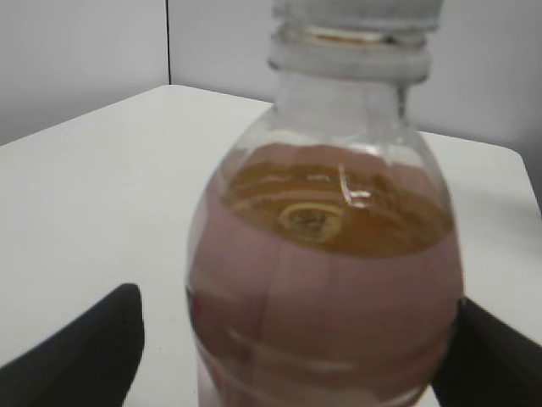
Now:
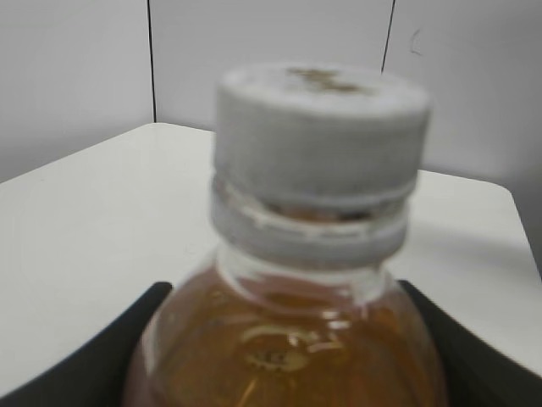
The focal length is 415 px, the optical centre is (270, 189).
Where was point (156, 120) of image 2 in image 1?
[171, 83]
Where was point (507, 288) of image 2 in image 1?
[511, 236]
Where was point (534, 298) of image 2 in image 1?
[536, 245]
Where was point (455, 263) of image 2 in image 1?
[462, 213]
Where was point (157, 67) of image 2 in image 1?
[173, 29]
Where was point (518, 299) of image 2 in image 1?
[521, 245]
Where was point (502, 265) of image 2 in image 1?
[507, 217]
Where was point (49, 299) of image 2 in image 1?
[87, 234]
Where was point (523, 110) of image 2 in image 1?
[534, 74]
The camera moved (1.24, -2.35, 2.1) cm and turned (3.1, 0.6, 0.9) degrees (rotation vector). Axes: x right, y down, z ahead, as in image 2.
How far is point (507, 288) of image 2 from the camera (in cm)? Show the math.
Same point in image 1: (511, 236)
Lens distortion: small
With the camera's turn undone = (511, 236) rotated by (-3.1, -0.6, -0.9) degrees = (508, 255)
Disparity in y = 255 - 288 = -33 px
Pixels from centre = 255 - 189 = 66 px
Depth = (focal length * move down - pixels from centre * move ahead) / disparity = (415 * (-2.35) - 66 * 2.1) / (-33) = (-975.25 - 138.6) / (-33) = -1113.85 / (-33) = 33.8 cm
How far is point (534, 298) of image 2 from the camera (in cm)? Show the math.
Same point in image 1: (536, 245)
Lens distortion: small
With the camera's turn undone = (536, 245) rotated by (-3.1, -0.6, -0.9) degrees = (533, 263)
Disparity in y = 263 - 298 = -35 px
Pixels from centre = 263 - 189 = 74 px
Depth = (focal length * move down - pixels from centre * move ahead) / disparity = (415 * (-2.35) - 74 * 2.1) / (-35) = (-975.25 - 155.4) / (-35) = -1130.65 / (-35) = 32.3 cm
